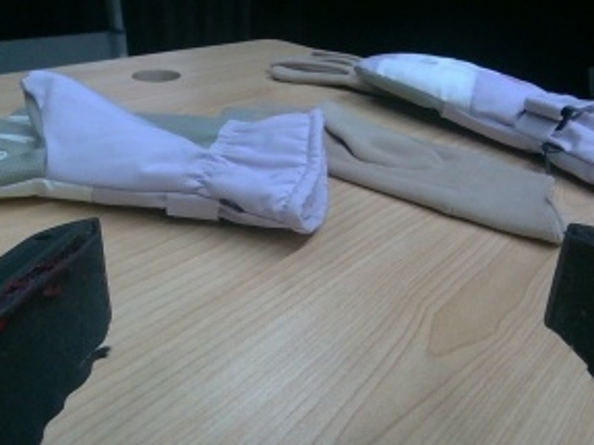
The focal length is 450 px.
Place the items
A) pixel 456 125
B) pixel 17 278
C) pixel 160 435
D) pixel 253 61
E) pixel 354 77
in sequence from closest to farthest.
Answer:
pixel 17 278 → pixel 160 435 → pixel 456 125 → pixel 354 77 → pixel 253 61

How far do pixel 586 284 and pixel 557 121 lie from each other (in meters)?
0.283

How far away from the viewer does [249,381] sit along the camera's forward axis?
156mm

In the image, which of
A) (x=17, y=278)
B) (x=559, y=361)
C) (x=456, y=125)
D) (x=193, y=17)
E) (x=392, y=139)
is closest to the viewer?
(x=17, y=278)

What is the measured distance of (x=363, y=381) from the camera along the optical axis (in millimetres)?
160

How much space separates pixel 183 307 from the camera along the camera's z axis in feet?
0.602

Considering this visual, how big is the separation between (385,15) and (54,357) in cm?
70.6

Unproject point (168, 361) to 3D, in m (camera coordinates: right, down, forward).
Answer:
(-0.046, 0.050, 0.160)

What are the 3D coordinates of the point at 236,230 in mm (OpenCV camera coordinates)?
(-31, 4, 234)

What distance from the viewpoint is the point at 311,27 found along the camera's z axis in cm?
78.2

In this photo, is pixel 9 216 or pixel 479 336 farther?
pixel 9 216

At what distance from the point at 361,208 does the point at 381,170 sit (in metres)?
0.044

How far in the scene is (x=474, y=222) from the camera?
0.258 meters

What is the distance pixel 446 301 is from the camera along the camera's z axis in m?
0.199

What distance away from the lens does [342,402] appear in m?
0.152

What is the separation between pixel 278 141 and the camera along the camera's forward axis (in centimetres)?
23.5

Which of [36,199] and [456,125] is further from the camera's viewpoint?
[456,125]

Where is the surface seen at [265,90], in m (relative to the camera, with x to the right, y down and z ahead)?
(-0.031, -0.131, 0.445)

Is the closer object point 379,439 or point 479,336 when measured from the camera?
point 379,439

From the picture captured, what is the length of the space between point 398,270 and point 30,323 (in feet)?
0.581

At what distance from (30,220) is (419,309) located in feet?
0.644

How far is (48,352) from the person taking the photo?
66mm

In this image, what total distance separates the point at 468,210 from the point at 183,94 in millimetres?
284
